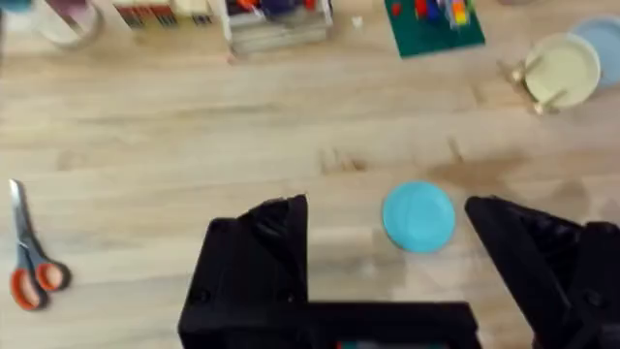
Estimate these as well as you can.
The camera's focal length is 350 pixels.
Point (135, 265) nearer to the lens than point (212, 65)? Yes or no?
=> Yes.
Estimate the distance between the camera and point (239, 78).
=> 62.7 cm.
Point (553, 30) to point (135, 265), how far?
=> 84.0 cm.
How far does point (22, 53) lie from the point of view of this shot?
=> 63.7 cm.
